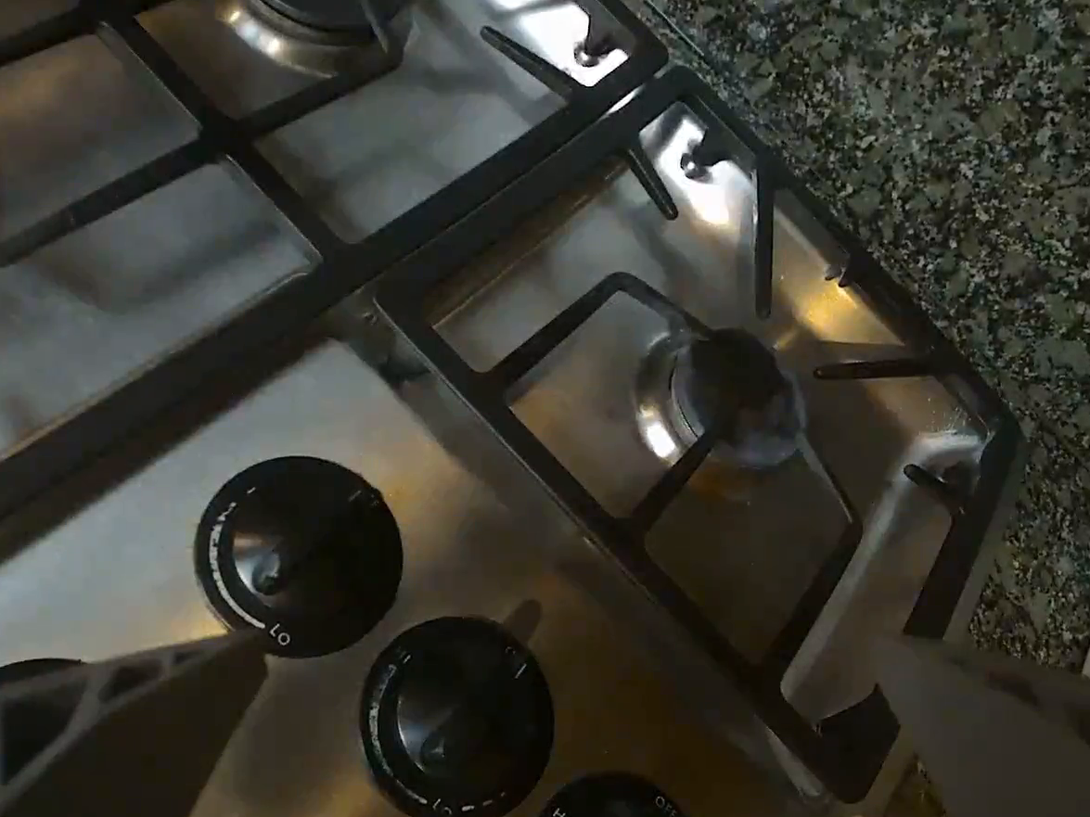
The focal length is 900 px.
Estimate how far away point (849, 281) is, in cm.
46.1
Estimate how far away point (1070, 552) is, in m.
0.491
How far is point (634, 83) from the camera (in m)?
0.443
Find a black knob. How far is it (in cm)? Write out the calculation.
Position in the image: (455, 714)
Edges: (359, 722), (555, 722)
Apparent size = 555 - 359 = 196 px
Actual size ≈ 6.7 cm
Distance from the camera = focal length × actual size / apparent size = 900 × 6.7 / 196 = 30.8 cm
